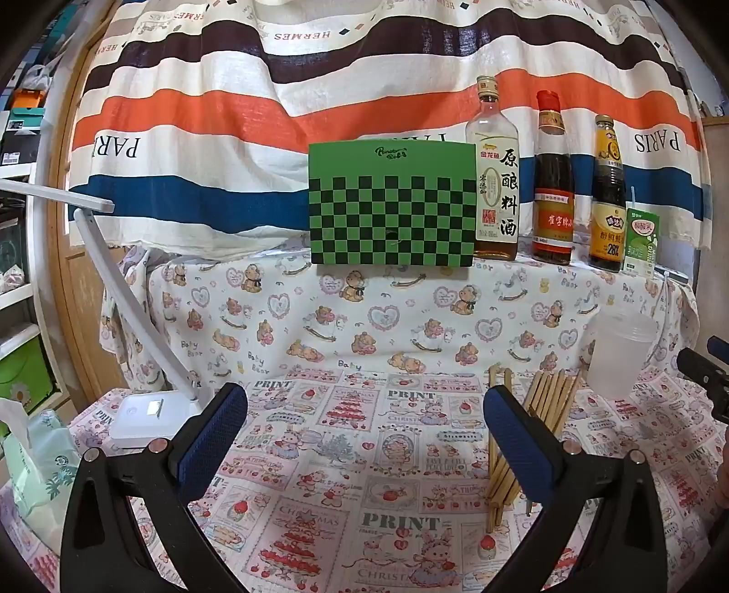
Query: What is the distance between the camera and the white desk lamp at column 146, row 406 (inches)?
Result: 8.9 inches
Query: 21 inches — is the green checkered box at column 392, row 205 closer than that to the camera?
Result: Yes
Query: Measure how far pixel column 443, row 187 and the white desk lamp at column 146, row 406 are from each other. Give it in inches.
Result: 15.4 inches
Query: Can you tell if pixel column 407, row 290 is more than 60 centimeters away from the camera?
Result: No
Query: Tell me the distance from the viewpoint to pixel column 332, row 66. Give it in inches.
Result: 10.6 inches
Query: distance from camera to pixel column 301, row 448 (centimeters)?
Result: 22.2 centimeters
